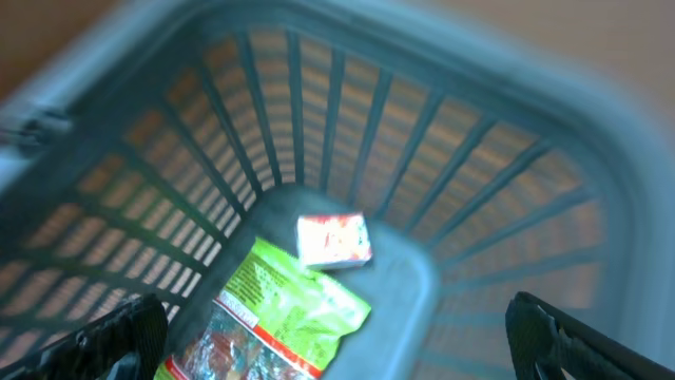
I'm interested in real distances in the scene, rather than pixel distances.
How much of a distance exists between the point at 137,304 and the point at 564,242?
0.695 ft

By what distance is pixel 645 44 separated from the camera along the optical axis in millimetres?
295

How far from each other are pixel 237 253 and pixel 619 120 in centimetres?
32.6

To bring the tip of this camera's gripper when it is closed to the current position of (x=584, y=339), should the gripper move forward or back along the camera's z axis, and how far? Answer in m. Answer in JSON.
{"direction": "back", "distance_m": 0.028}

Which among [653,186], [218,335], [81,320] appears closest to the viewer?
[653,186]

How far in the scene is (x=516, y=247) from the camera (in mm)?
239

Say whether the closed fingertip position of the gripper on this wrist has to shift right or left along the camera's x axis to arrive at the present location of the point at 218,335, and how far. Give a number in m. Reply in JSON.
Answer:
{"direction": "left", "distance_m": 0.115}

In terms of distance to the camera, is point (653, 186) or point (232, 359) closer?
point (653, 186)

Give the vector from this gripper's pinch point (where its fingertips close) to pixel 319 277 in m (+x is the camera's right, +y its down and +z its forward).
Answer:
(-0.019, 0.055, 0.257)

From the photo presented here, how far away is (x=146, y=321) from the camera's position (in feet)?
0.282

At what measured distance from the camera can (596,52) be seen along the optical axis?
314 millimetres

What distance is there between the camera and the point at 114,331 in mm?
74

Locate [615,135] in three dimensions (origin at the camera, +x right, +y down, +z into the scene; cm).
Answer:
(12.6, -2.5, 15.4)

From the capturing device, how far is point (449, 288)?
323mm

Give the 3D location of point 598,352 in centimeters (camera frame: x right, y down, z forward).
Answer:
(4.9, 3.0, 6.3)

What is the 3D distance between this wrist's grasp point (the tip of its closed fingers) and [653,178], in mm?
155

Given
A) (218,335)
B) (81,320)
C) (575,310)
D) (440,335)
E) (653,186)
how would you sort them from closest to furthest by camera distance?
(653,186), (575,310), (81,320), (440,335), (218,335)

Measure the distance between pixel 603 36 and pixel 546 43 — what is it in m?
0.044

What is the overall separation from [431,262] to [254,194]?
0.199 metres

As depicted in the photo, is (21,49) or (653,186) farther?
(21,49)

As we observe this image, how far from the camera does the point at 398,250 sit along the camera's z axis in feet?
1.195

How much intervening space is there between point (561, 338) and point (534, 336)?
1.1cm

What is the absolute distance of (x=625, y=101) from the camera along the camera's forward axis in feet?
0.498

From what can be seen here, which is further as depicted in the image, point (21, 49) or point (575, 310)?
point (21, 49)

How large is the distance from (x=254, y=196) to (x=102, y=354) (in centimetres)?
29.9

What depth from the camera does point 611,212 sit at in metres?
0.167

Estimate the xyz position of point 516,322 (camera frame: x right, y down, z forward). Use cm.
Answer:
(4.7, 3.5, 9.1)
